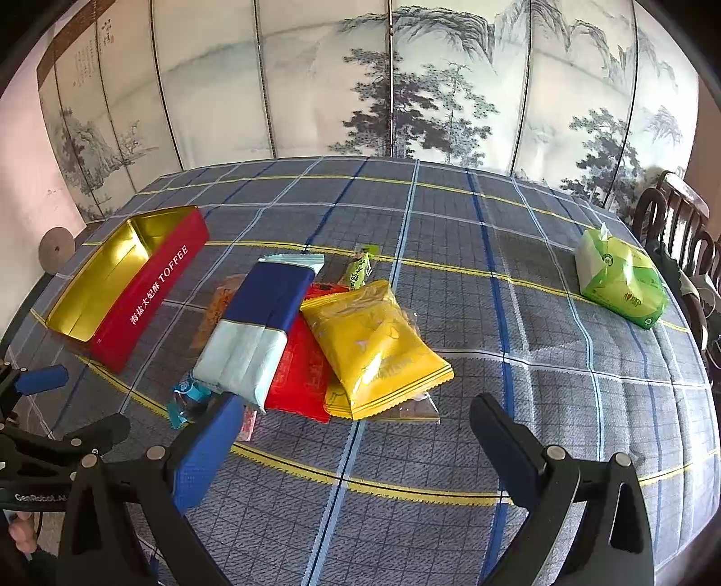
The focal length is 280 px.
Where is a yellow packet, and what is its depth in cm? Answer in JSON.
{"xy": [381, 363], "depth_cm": 16.3}
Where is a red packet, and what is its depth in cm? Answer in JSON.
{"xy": [298, 383], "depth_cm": 16.5}
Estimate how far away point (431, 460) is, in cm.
15.6
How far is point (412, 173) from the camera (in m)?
0.456
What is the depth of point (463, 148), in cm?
83.8
